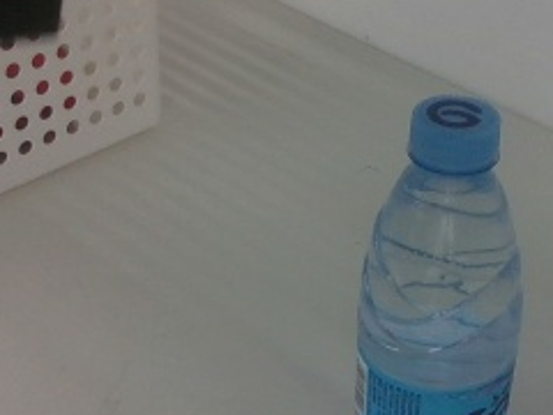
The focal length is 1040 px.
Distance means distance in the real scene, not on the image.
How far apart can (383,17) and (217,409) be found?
36.5cm

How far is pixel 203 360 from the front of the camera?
1.602 feet

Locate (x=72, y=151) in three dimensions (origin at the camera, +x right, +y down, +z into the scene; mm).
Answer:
(-117, -32, 627)

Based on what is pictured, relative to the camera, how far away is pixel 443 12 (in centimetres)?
68.7

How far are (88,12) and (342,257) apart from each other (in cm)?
19.1

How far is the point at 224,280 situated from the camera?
1.766 feet

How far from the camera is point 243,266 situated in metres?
0.549

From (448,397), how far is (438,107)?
0.361ft

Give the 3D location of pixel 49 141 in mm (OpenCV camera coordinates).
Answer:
(-127, -36, 610)

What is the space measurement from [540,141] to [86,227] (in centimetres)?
28.4

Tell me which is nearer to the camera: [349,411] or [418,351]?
[418,351]

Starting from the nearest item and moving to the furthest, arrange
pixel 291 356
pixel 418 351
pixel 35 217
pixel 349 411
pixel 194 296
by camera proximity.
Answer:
pixel 418 351
pixel 349 411
pixel 291 356
pixel 194 296
pixel 35 217

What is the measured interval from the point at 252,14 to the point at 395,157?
0.743ft

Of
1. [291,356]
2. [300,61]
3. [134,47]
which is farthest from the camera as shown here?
[300,61]

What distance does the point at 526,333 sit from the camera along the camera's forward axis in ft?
1.647

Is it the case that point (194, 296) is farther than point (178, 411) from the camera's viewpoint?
Yes

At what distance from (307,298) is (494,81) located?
0.781ft

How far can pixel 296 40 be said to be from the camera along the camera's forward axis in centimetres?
77.5

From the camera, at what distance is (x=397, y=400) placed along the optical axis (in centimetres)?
39.6

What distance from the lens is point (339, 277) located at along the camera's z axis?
53.9 centimetres

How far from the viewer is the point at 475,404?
0.392 meters

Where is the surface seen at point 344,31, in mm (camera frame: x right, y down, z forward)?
(50, -130, 776)

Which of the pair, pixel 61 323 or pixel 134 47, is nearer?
pixel 61 323
